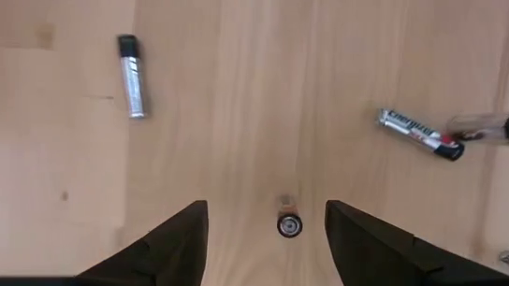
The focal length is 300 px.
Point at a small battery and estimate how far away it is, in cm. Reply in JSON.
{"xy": [446, 147], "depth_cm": 14.1}
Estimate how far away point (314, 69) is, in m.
0.154
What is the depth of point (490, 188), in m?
0.152
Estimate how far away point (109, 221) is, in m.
0.170
